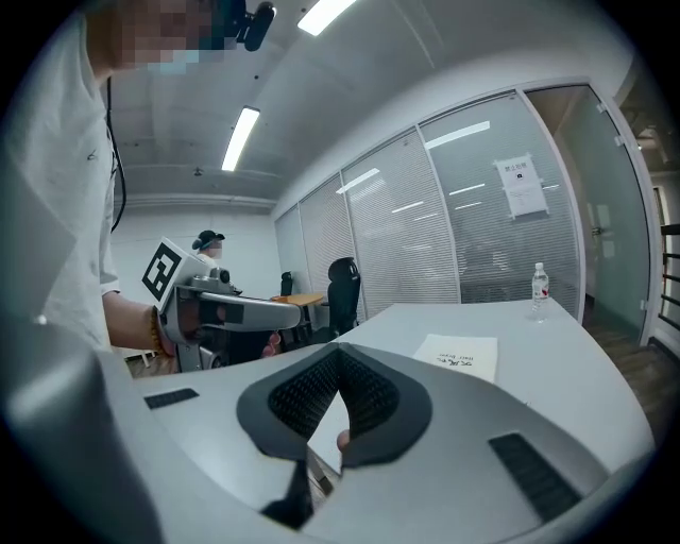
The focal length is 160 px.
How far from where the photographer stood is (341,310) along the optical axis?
1.17m

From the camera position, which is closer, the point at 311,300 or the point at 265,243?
the point at 311,300

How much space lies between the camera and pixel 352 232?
206.1cm

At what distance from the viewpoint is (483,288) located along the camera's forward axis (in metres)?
1.11

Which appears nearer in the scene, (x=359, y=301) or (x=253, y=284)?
(x=359, y=301)

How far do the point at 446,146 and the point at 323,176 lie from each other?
68.53 inches

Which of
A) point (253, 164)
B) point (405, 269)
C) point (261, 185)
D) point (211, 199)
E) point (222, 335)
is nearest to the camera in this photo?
point (222, 335)

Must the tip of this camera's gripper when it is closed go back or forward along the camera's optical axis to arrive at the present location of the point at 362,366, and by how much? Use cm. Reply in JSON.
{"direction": "back", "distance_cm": 2.5}

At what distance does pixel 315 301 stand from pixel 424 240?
1412 mm

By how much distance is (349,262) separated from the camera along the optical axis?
1.27 metres

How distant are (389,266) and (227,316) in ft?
5.76

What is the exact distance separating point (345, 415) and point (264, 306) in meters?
0.35

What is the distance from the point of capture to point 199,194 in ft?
7.73

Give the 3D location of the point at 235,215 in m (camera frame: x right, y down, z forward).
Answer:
(-2.401, -1.203, 3.188)

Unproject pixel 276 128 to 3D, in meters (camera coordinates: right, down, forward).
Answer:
(-1.100, -2.401, 2.136)

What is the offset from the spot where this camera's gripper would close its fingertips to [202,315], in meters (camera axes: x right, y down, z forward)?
(-0.125, -0.008, 0.016)

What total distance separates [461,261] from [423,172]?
36.18 inches

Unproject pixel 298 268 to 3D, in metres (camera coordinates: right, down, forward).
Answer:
(-0.841, 0.004, 3.087)

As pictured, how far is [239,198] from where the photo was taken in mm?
2824

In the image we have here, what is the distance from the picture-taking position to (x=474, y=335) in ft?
1.59

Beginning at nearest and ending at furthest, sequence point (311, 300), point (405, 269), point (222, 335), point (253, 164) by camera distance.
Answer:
point (222, 335)
point (405, 269)
point (311, 300)
point (253, 164)

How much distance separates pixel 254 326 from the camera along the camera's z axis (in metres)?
0.13

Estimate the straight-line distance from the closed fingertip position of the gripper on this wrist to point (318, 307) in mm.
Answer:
2684

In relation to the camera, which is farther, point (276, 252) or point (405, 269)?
point (276, 252)

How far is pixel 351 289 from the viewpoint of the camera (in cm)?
125.5

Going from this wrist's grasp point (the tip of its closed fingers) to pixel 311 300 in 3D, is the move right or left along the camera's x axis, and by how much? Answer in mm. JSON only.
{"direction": "left", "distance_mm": 367}

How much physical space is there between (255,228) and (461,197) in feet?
12.51
